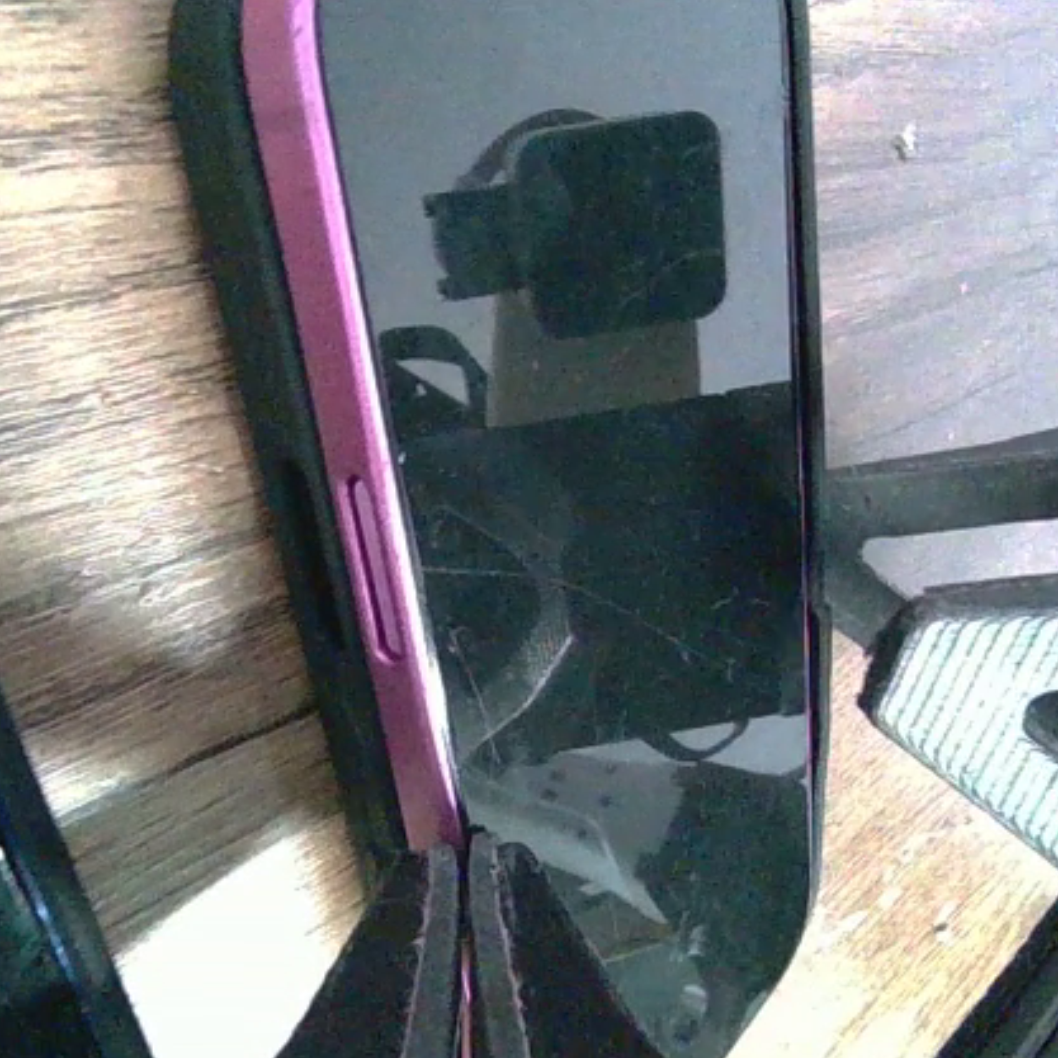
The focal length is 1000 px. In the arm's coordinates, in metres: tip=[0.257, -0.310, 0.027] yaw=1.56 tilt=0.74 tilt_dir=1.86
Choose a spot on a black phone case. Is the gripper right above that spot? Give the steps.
Black phone case: at (224, 232)
Spot straight below the gripper: (355, 835)
Gap right in the picture ~ -0.014 m
Gap up in the picture ~ 0.062 m
Picture right, in the arm's axes = (cos(yaw), sin(yaw)) = (cos(1.56), sin(1.56)) = (0.011, 1.000)
Picture up, in the arm's axes = (-sin(yaw), cos(yaw)) = (-1.000, 0.011)
Move = gap right * picture right + gap up * picture up = -0.014 * (0.011, 1.000) + 0.062 * (-1.000, 0.011) = (-0.062, -0.013) m
Target = tip + move = (0.257, -0.310) + (-0.062, -0.013) = (0.195, -0.323) m
Distance to move = sqrt((-0.062)**2 + (-0.013)**2) = 0.063 m
Lined up (within 0.02 m)? 0.063 >= 0.02, so no
